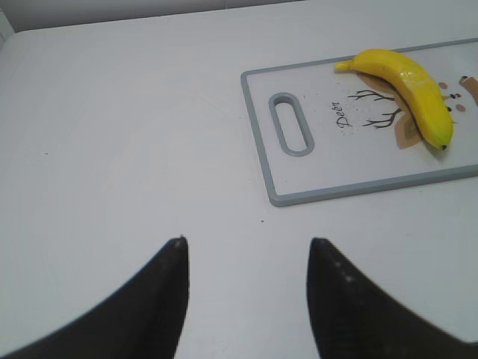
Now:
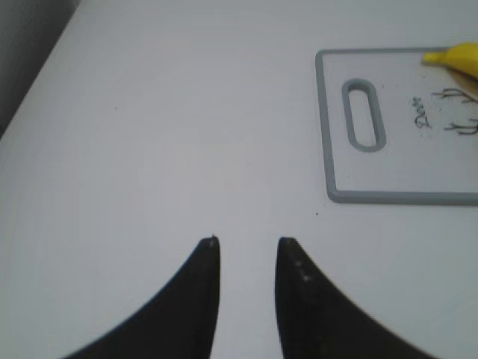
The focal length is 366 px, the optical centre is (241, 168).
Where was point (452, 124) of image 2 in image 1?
[369, 120]
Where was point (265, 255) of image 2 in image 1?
[218, 270]
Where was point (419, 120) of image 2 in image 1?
[340, 121]
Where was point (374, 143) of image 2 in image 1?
[304, 148]
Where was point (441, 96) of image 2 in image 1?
[356, 98]
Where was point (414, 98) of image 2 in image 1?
[333, 102]
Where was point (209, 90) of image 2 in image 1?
[143, 122]
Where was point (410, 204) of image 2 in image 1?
[344, 197]
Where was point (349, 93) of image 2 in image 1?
[276, 107]
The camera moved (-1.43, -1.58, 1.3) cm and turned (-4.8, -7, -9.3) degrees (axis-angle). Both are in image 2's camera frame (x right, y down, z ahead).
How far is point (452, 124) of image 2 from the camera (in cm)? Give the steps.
Same point in image 1: (369, 120)
Lens distortion: small
Corrected for the turn = (369, 120) rotated by (4.8, 7, 9.3) degrees = (433, 112)
Shift in x = 433 - 452 = -19 px
Pixels from centre = 433 - 241 = 192 px
Depth = (focal length * move right - pixels from centre * move ahead) / shift = (366 * (-1.43) - 192 * 1.3) / (-19) = (-523.38 - 249.6) / (-19) = -772.98 / (-19) = 40.7 cm
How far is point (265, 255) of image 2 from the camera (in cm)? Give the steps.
Same point in image 1: (218, 270)
Lens distortion: small
Corrected for the turn = (218, 270) rotated by (4.8, 7, 9.3) degrees = (249, 236)
Shift in y = 236 - 255 = -19 px
Pixels from centre = 236 - 168 = 68 px
Depth = (focal length * move down - pixels from centre * move ahead) / shift = (366 * (-1.58) - 68 * 1.3) / (-19) = (-578.28 - 88.4) / (-19) = -666.68 / (-19) = 35.1 cm
